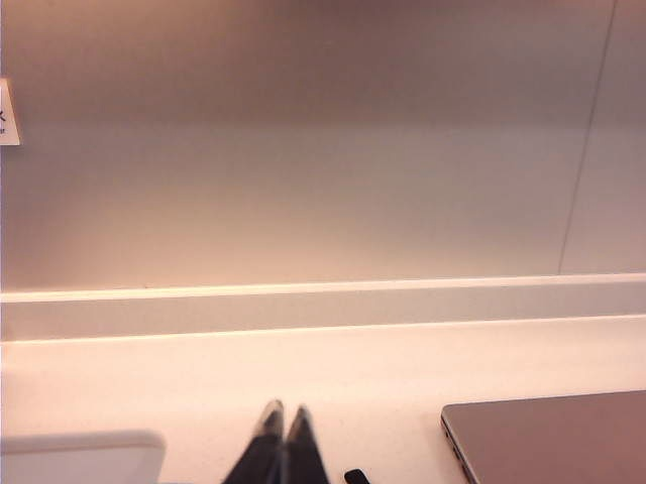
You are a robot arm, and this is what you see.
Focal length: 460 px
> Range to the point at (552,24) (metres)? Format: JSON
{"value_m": 0.459}
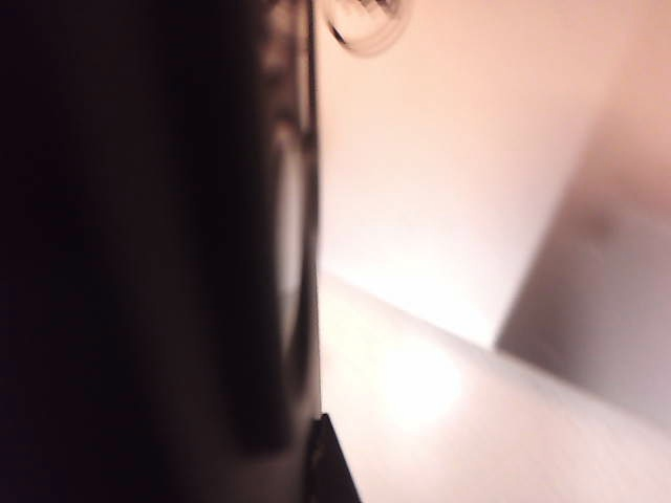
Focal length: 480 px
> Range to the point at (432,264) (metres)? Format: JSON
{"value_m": 0.188}
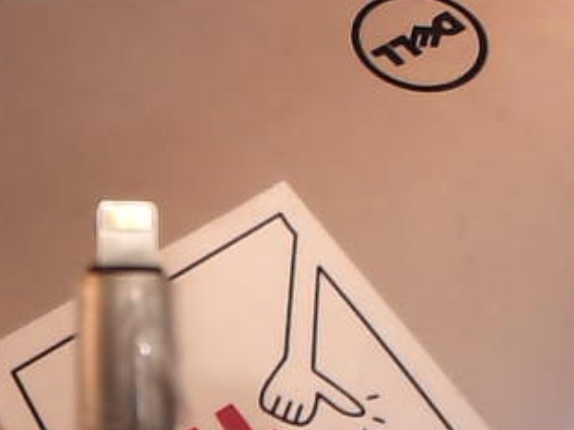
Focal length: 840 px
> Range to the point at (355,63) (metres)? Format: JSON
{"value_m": 0.246}
